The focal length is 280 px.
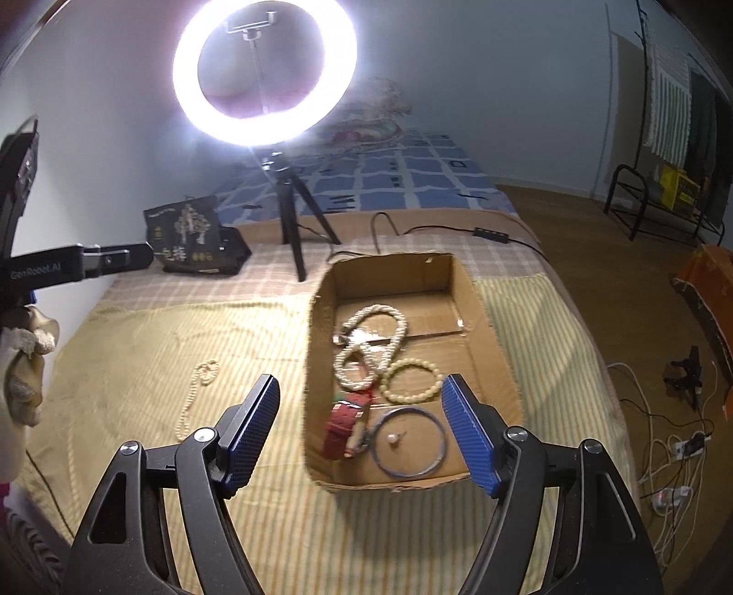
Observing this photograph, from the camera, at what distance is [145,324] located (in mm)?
393

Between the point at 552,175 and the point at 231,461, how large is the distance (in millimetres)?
2055

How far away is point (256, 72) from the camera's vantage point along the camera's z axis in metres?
0.264

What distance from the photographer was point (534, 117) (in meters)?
1.159

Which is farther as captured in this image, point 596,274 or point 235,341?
point 596,274

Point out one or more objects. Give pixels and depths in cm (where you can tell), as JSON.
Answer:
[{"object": "thick white pearl necklace", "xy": [371, 339]}, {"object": "cable", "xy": [456, 229]}, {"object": "red strap", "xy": [344, 421], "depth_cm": 20.3}, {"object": "cream bead bracelet", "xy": [412, 380]}, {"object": "black printed bag", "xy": [193, 238], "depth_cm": 44.0}, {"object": "blue-grey bangle", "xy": [408, 442]}]

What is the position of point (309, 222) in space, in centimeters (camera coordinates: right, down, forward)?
(-11.0, -17.5, 57.9)

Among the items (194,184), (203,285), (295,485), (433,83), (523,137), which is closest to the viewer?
(295,485)

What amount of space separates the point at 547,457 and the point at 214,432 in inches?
4.04

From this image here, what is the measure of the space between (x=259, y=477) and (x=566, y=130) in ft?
6.814

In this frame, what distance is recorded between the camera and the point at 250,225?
601mm

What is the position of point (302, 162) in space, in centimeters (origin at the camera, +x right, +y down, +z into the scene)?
(-23.2, -56.5, 100.8)

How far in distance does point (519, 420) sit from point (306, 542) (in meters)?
0.210

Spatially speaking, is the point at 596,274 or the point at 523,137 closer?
the point at 596,274

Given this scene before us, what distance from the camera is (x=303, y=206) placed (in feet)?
2.273

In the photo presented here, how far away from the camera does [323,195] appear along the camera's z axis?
734 mm

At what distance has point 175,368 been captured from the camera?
32.9 cm

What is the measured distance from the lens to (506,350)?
299 mm
